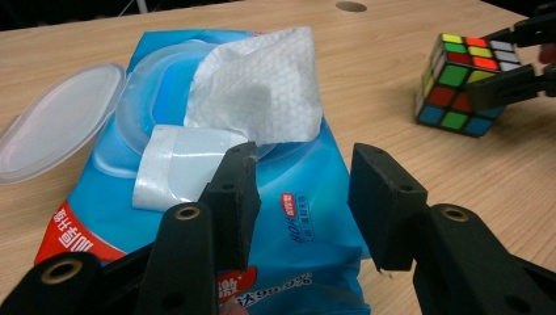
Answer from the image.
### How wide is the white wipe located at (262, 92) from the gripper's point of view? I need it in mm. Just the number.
62

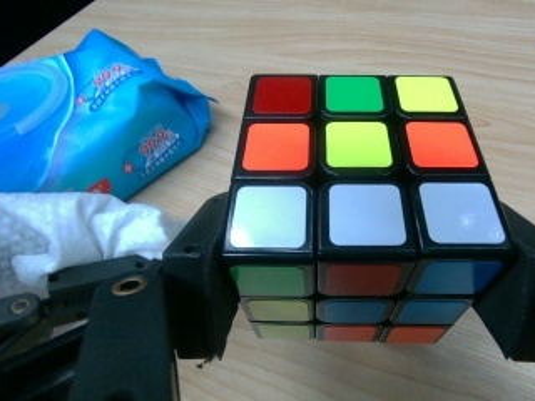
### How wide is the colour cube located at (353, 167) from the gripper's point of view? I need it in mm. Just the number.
56

